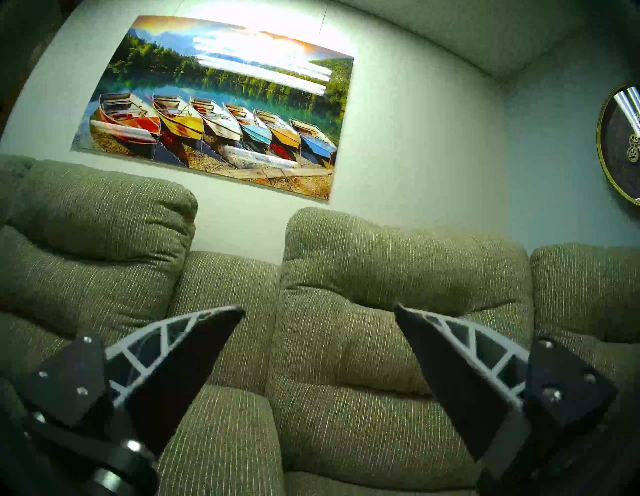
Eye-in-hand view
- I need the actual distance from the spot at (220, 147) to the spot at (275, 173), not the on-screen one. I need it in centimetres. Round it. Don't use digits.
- twenty-six centimetres
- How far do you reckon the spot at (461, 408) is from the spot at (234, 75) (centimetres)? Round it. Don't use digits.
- one hundred thirty-four centimetres
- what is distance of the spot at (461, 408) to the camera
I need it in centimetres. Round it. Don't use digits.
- seven centimetres
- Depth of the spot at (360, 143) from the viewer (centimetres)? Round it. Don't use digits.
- one hundred fifteen centimetres
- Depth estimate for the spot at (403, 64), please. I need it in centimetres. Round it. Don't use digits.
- one hundred twenty-five centimetres
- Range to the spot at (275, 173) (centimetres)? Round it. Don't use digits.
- one hundred five centimetres
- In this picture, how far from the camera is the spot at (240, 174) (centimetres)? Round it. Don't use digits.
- one hundred two centimetres
